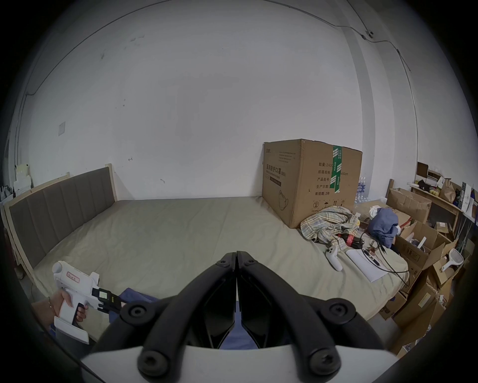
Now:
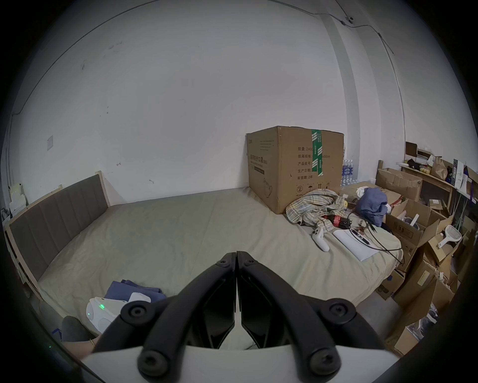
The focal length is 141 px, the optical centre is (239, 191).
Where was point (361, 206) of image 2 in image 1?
[373, 226]
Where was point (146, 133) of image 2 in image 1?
[160, 132]
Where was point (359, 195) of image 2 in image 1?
[372, 215]
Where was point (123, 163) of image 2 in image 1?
[134, 159]
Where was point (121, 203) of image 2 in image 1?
[129, 199]
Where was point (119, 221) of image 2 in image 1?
[124, 215]
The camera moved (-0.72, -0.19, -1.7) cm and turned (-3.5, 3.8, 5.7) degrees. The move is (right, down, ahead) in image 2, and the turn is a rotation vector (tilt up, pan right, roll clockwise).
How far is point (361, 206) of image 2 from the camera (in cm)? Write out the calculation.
Match in image 1: (373, 226)
Lens distortion: too large to triangulate
Depth by eye ≈ 63.9 cm
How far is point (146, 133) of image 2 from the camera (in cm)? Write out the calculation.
Match in image 1: (160, 132)
Lens distortion: too large to triangulate
Depth by eye ≈ 100.5 cm
